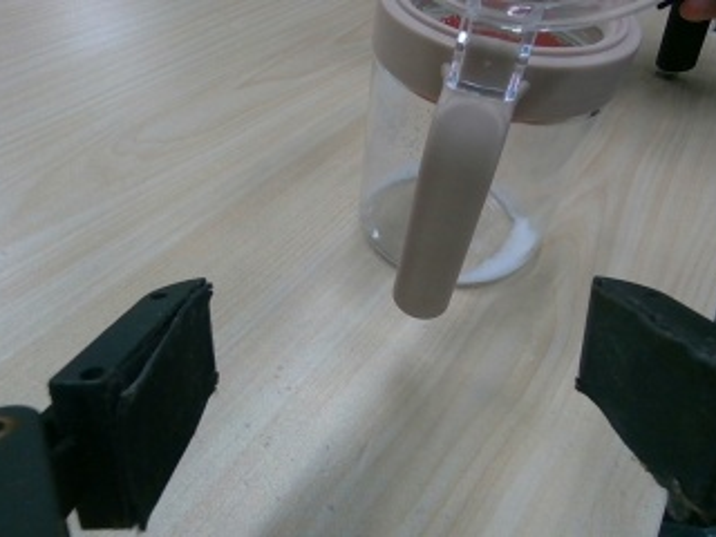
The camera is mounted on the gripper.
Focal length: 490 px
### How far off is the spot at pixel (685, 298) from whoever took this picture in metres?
About 0.203 m

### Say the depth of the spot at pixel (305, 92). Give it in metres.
About 0.284 m

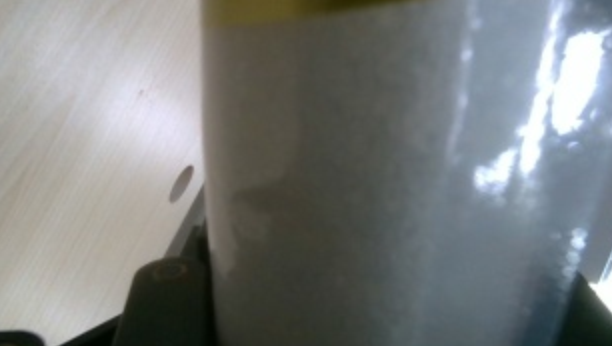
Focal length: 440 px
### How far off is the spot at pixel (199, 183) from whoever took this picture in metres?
About 0.585 m

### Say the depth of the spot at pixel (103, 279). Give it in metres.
About 0.422 m

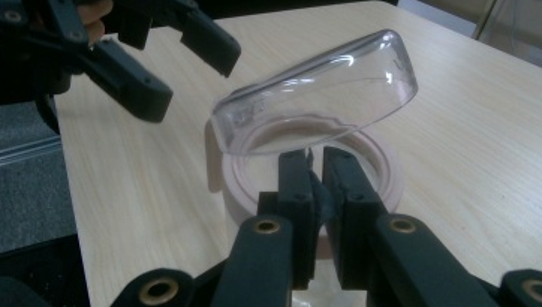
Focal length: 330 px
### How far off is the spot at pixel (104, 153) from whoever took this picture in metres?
About 0.277 m

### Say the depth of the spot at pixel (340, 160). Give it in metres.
About 0.094 m

